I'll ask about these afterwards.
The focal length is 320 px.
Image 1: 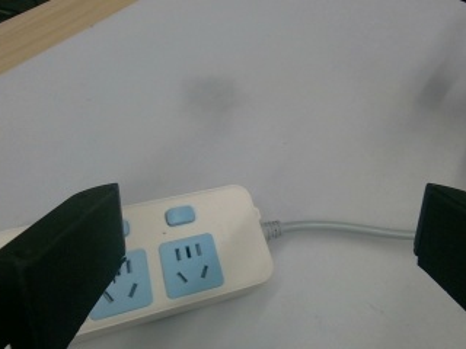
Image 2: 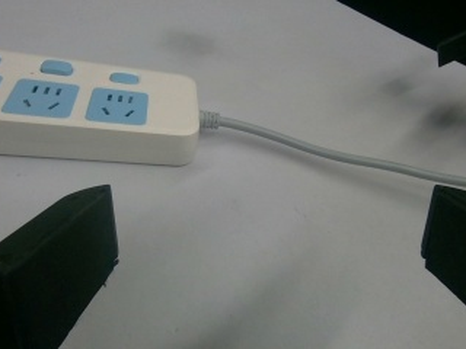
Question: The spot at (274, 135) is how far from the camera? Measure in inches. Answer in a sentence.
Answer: The depth is 9.5 inches.

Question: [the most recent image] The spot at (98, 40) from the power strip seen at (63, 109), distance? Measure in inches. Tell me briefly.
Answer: About 5.9 inches, straight-line.

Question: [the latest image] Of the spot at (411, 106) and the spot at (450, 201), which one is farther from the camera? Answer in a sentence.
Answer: The spot at (411, 106) is more distant.

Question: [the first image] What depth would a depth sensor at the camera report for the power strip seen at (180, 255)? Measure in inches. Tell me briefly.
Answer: 7.7 inches.

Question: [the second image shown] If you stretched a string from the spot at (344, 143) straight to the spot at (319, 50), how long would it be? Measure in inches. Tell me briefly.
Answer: Looks like 7.3 inches.

